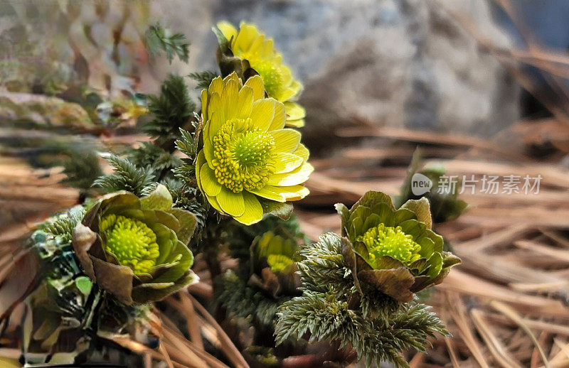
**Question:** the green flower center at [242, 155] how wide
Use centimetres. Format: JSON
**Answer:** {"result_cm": 1.8}

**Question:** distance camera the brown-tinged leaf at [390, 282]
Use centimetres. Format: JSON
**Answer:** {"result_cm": 14.4}

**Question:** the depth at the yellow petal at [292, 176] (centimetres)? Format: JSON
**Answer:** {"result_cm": 17.1}

